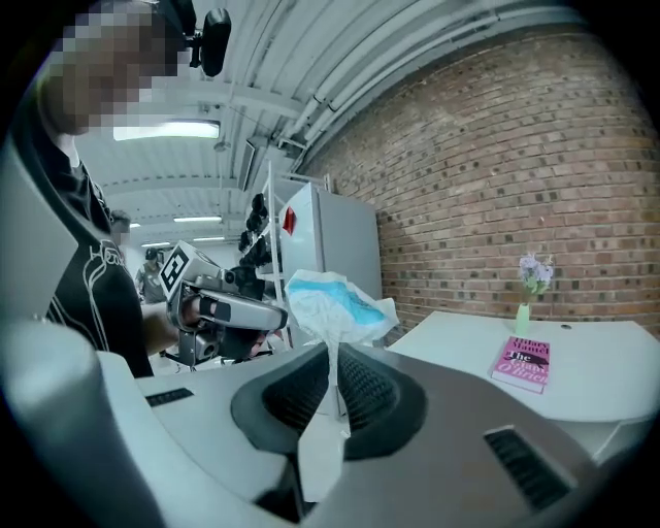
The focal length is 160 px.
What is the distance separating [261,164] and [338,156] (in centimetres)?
120.7

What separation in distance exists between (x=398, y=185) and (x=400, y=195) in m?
0.085

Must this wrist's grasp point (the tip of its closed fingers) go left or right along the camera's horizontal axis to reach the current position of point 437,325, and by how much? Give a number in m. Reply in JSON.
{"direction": "right", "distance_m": 0.573}

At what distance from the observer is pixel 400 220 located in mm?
1060

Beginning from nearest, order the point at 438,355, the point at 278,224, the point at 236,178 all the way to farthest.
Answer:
the point at 438,355
the point at 278,224
the point at 236,178

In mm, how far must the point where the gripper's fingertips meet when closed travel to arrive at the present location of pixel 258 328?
92

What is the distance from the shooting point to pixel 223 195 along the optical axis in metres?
3.004

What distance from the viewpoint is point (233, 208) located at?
3.752 m

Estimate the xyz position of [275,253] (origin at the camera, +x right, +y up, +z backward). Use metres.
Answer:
(-0.441, 0.080, -1.210)

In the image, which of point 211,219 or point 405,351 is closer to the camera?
point 405,351

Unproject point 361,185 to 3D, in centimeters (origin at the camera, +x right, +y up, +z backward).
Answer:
(28.1, 71.4, -132.4)

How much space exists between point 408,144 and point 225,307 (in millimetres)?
1377

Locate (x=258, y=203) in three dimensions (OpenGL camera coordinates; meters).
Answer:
(-0.708, 0.582, -1.390)

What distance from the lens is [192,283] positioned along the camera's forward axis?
167 millimetres

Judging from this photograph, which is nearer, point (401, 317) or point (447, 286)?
point (447, 286)

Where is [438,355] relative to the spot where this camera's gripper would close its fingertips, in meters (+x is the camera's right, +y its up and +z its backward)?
(0.412, -0.293, -0.358)

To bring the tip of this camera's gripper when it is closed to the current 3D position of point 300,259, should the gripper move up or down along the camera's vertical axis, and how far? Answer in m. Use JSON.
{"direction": "up", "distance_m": 0.076}

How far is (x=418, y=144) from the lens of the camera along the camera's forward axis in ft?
2.810

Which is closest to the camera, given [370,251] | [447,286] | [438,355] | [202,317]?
[202,317]

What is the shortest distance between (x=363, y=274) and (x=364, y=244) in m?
0.205

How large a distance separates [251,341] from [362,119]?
187.8cm

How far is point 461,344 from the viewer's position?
48.5 cm

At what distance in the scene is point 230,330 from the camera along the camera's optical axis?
0.559ft

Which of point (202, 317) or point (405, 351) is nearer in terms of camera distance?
point (202, 317)

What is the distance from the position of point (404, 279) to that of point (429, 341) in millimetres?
558

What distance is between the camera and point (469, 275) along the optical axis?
71.8 cm

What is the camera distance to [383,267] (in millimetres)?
1218
